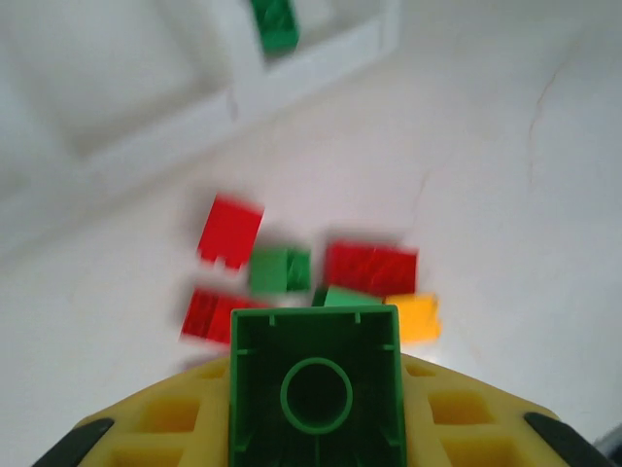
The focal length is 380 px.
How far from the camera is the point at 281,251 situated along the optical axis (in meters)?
0.25

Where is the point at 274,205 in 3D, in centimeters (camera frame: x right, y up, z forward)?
(-2.7, 2.0, 27.8)

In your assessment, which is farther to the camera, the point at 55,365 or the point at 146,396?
the point at 55,365

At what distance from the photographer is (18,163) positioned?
7.29 inches

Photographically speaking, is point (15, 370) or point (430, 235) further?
point (430, 235)

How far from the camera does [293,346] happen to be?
0.08 m

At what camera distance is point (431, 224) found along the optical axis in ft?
1.01

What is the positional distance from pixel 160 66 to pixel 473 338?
0.31 metres

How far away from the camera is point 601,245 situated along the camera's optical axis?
345mm

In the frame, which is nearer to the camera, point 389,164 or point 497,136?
point 389,164

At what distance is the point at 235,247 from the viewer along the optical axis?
23.8 cm

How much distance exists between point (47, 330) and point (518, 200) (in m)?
0.37

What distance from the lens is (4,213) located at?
19.8 centimetres

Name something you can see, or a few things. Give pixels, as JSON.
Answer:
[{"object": "square green brick", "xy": [316, 384]}]

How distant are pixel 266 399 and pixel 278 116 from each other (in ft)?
0.80

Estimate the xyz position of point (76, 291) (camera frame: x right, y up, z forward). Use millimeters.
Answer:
(-150, -37, 242)

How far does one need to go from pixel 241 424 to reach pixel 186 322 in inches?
7.19

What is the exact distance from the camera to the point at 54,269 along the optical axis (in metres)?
0.24
